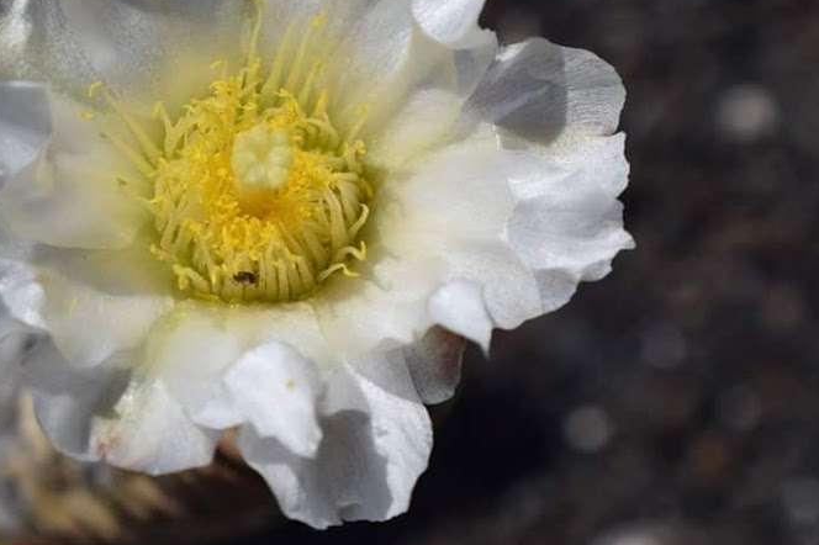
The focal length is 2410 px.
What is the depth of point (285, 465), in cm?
18.0
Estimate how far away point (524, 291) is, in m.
0.185
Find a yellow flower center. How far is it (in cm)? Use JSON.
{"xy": [257, 185], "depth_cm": 21.2}
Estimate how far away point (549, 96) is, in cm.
19.1
